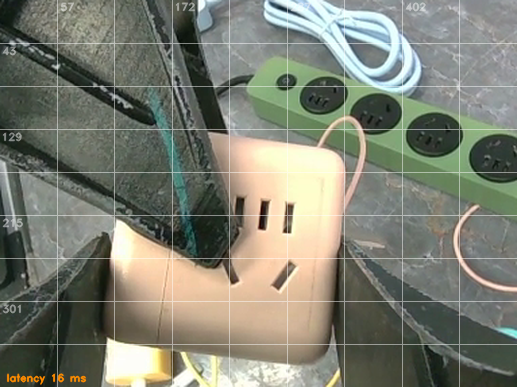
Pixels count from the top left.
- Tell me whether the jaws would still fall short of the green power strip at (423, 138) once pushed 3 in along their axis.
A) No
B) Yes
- B)
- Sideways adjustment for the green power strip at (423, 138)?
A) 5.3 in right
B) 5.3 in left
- A)
